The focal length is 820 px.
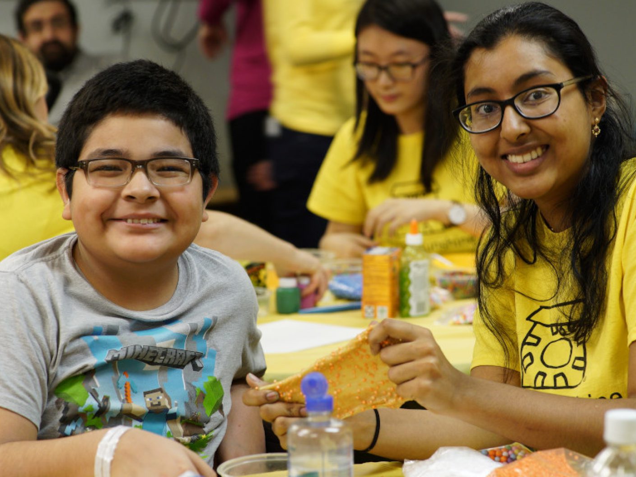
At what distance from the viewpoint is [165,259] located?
5.00 feet

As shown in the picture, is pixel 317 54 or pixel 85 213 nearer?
pixel 85 213

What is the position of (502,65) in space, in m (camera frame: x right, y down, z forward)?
(0.33, -0.31, 1.49)

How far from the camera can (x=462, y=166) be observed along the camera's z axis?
191 cm

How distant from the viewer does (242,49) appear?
14.2ft

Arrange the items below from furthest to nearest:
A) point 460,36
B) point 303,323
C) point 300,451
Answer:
point 303,323 → point 460,36 → point 300,451

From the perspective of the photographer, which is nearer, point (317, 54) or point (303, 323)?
point (303, 323)

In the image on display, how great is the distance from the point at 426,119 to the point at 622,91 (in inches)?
63.5

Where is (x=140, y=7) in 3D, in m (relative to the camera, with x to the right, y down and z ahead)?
(-1.29, -1.68, 5.99)

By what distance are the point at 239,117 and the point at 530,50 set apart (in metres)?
2.98

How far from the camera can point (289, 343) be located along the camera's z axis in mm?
2227

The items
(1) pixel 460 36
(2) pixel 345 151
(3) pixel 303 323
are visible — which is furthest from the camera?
(2) pixel 345 151

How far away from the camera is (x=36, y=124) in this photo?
2.41 metres

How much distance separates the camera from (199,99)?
1643 mm

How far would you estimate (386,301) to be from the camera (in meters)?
2.43

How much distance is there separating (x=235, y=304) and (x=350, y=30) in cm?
242

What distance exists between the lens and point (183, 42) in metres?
6.18

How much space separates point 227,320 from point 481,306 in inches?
20.6

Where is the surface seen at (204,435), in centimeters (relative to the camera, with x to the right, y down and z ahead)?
(-21, 37, 156)

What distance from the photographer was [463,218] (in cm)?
300

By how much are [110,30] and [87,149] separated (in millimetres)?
4648

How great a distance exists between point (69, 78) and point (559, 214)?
4287 mm

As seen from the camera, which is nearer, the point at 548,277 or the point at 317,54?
the point at 548,277
